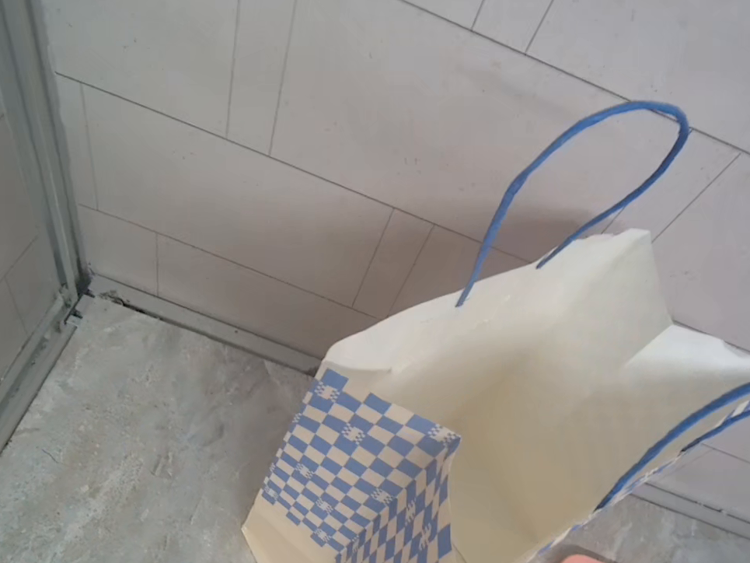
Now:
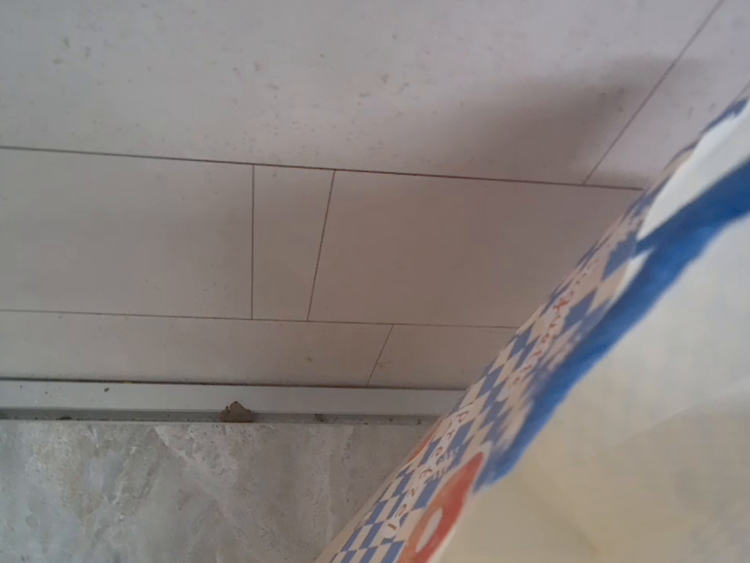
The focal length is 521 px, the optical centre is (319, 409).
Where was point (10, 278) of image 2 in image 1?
[227, 233]
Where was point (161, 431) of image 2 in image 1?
[267, 365]
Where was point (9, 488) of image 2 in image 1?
[166, 362]
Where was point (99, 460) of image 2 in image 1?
[224, 366]
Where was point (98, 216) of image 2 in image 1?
[298, 212]
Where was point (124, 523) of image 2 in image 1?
[231, 408]
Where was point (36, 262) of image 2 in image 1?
[248, 228]
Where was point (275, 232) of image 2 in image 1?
[387, 252]
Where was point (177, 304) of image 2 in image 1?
[311, 282]
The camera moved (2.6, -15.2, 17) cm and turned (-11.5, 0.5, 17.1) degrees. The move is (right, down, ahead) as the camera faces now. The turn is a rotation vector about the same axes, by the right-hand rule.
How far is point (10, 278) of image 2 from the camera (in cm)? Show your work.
In image 1: (227, 233)
Lens distortion: small, but non-square pixels can throw off triangulation
Estimated depth ≈ 30.0 cm
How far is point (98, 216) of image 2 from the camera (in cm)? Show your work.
In image 1: (298, 212)
Lens distortion: small, but non-square pixels can throw off triangulation
Estimated depth ≈ 26.1 cm
